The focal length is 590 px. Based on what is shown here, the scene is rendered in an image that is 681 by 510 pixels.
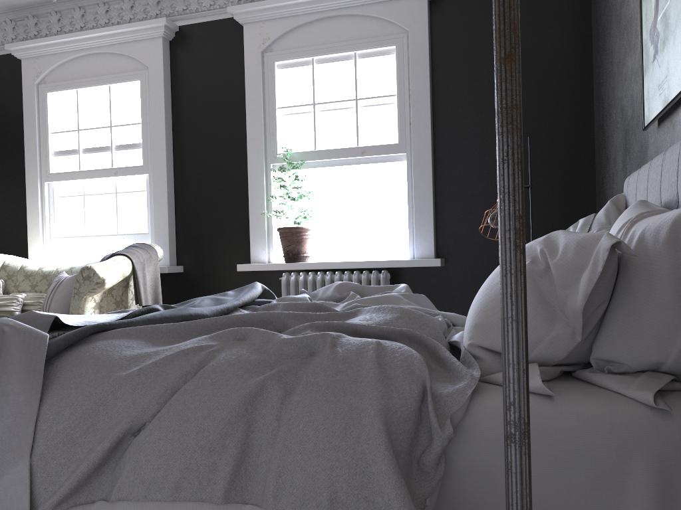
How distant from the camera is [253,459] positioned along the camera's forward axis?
151cm

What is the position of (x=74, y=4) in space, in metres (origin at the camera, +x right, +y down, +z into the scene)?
(-2.94, -2.91, 6.53)

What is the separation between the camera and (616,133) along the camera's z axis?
158 inches

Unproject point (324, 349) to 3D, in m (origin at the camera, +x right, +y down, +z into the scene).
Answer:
(-0.05, 0.24, 1.67)

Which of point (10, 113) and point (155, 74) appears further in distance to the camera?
point (10, 113)

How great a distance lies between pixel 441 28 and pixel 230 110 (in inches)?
88.5

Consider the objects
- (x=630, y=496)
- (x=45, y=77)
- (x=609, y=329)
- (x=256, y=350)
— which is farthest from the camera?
(x=45, y=77)

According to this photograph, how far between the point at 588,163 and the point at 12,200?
6290mm

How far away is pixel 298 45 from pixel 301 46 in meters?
0.04

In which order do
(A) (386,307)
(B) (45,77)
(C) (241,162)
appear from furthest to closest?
(B) (45,77), (C) (241,162), (A) (386,307)

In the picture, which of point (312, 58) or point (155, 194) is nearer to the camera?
point (312, 58)

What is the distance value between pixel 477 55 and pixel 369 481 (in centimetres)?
487

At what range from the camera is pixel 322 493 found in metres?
1.33

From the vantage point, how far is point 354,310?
2.32 metres

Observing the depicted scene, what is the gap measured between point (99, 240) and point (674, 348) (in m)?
6.20

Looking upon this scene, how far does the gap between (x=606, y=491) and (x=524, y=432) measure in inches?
29.0

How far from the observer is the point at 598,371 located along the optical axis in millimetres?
1555

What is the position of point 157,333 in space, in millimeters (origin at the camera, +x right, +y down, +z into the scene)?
(-634, 230, 2048)

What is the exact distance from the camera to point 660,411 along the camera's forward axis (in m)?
1.33

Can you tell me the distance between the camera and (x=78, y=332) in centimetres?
192

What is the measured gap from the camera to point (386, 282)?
17.6ft

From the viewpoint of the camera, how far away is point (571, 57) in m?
5.15

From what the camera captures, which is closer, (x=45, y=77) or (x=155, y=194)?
(x=155, y=194)
